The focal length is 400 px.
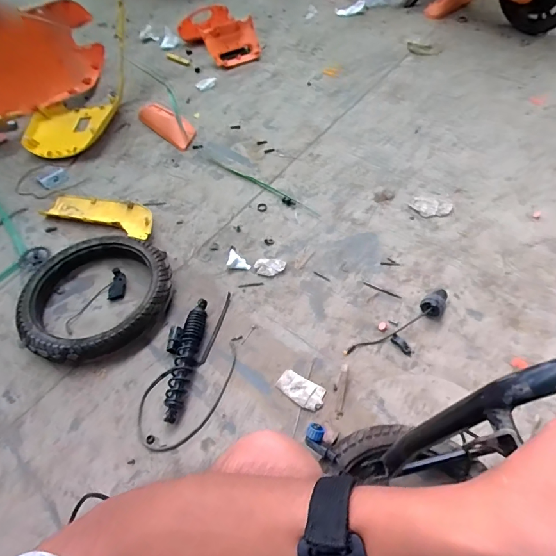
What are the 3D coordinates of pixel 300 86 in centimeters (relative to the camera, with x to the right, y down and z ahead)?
(8.6, -74.7, 156.4)

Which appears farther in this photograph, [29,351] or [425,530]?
[29,351]

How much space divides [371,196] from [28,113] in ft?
3.720

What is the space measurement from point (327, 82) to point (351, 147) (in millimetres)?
418

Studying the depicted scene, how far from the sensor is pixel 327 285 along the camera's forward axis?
39.40 inches

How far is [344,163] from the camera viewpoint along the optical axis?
1.277 metres

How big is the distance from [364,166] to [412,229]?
295 millimetres

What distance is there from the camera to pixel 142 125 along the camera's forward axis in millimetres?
1398

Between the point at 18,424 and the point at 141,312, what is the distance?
315mm

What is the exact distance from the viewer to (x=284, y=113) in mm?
1463

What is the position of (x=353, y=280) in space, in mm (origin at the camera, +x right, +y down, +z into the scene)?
(189, 7, 1003)

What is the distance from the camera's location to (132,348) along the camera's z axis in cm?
88.8

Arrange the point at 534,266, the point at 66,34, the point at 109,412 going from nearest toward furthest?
1. the point at 109,412
2. the point at 534,266
3. the point at 66,34

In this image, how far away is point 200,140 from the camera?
1362 millimetres

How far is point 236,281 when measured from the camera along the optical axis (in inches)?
40.11

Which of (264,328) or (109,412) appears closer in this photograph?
(109,412)

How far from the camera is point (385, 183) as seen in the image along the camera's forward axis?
121.0 cm

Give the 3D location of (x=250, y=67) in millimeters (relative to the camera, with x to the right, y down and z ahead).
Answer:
(-113, -876, 1667)

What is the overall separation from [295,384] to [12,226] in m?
0.881

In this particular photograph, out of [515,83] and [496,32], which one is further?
[496,32]

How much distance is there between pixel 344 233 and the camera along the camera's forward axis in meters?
1.102

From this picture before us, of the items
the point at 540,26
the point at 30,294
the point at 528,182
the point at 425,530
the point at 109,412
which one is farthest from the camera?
the point at 540,26

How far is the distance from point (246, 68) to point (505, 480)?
1.781 meters
